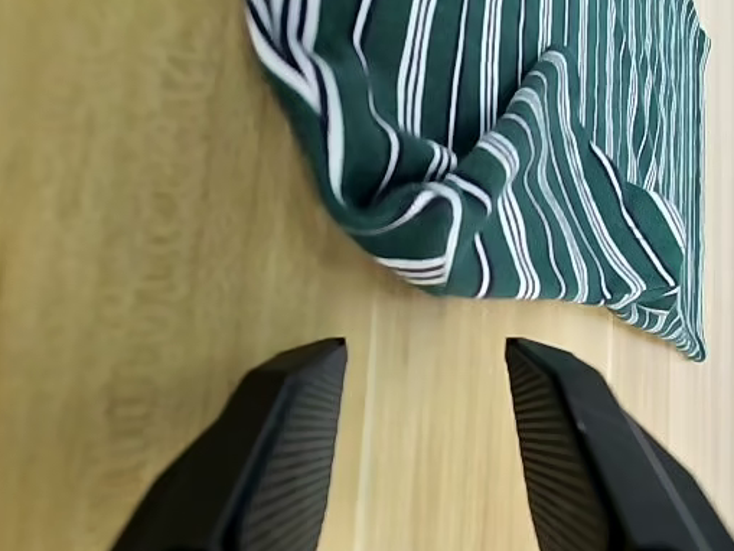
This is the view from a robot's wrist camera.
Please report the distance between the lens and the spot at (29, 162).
3.2 inches

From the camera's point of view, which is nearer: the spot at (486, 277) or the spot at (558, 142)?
the spot at (486, 277)

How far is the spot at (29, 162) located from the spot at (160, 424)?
2.1 inches

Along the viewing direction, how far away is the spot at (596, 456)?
2.3 inches

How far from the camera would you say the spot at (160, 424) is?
3.5 inches

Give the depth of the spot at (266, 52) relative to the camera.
4.3 inches

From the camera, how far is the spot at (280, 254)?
4.3 inches

